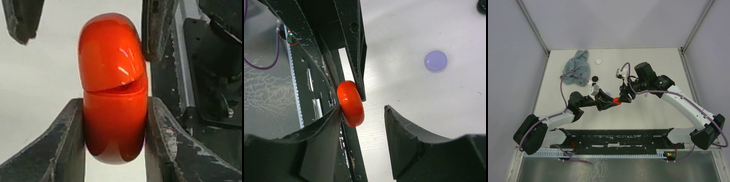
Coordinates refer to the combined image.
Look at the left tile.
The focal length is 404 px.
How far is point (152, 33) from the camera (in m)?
0.130
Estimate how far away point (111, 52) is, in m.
0.122
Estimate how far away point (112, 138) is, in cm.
12.2
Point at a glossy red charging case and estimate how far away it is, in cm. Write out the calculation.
Position in the image: (113, 87)
Opposite edges: (108, 13), (120, 162)
Apparent size = sqrt((120 - 108)^2 + (162 - 13)^2) = 149 px
Real size: about 4.7 cm
Depth = focal length * real size / apparent size = 404 * 4.7 / 149 = 12.7 cm
